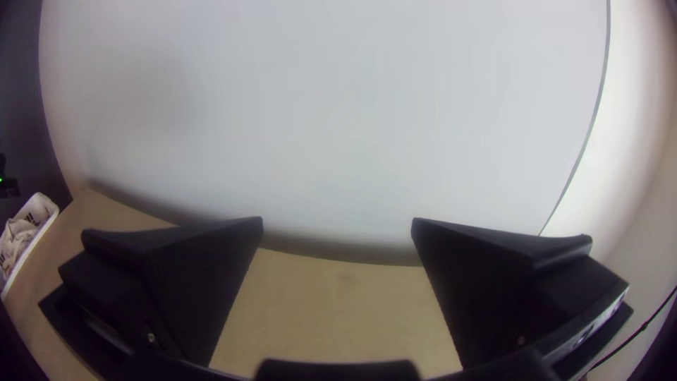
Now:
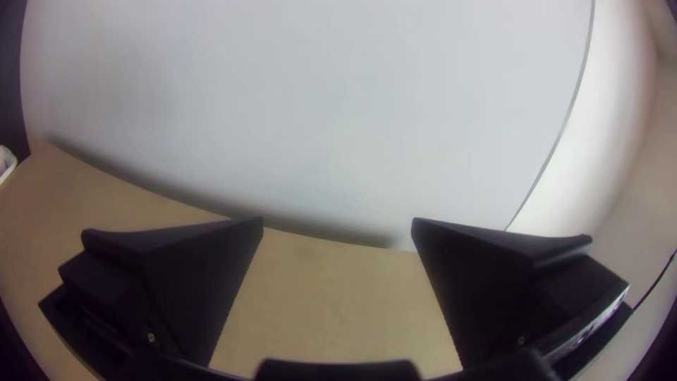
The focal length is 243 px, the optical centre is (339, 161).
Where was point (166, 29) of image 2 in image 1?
[185, 79]
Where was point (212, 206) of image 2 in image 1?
hidden
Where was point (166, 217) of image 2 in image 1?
hidden
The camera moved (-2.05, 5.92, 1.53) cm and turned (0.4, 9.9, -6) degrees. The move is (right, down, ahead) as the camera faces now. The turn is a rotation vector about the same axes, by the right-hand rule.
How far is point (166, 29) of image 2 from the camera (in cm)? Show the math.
In image 1: (185, 79)
Lens distortion: too large to triangulate
Depth ≈ 33.3 cm
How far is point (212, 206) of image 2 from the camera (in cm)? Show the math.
In image 1: hidden, so can't triangulate
Depth ≈ 52.8 cm
